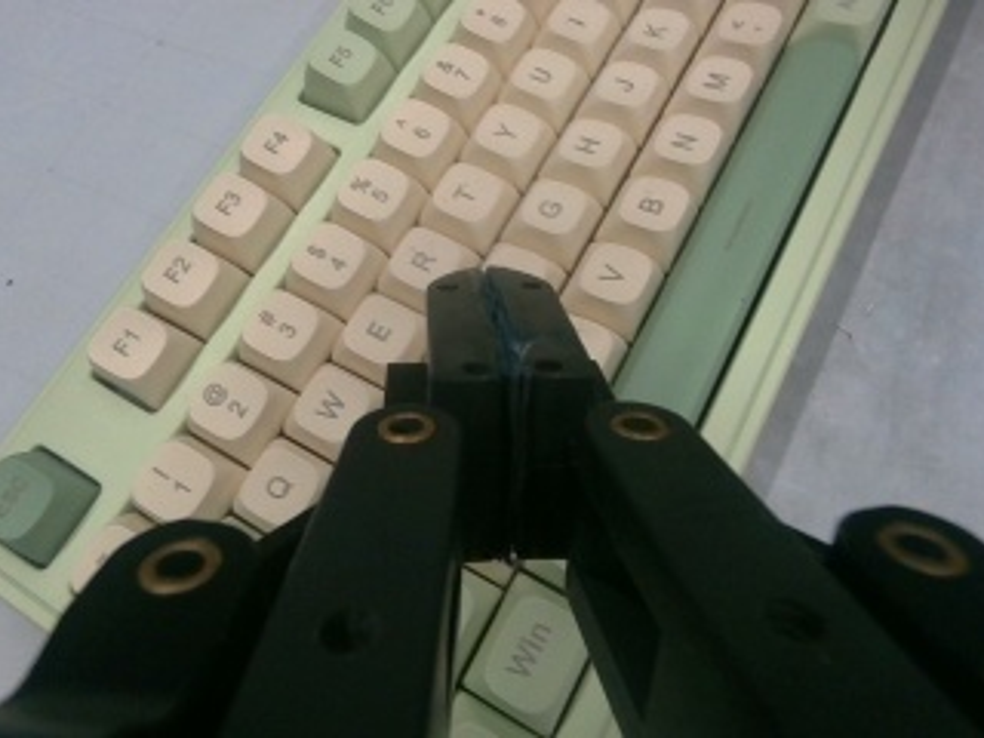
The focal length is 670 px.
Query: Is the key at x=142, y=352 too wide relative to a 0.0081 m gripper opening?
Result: Yes.
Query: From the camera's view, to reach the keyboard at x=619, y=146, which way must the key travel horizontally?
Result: Right.
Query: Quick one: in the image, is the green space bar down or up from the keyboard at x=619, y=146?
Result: Down.
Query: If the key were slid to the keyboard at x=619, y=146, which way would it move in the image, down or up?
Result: Up.
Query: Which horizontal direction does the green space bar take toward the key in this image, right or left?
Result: Left.
